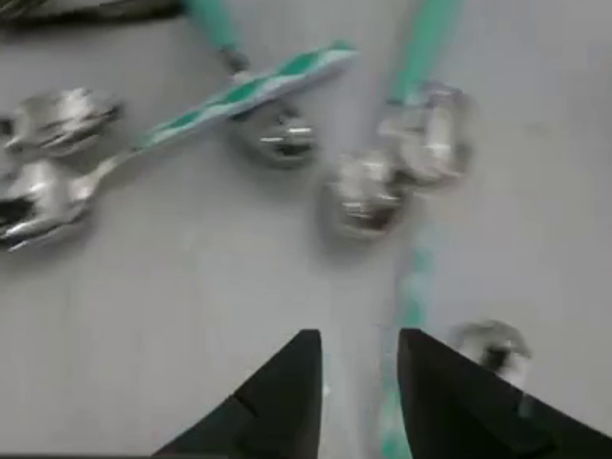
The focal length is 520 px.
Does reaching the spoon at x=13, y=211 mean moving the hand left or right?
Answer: left
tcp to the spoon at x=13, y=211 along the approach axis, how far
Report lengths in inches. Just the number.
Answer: 3.9
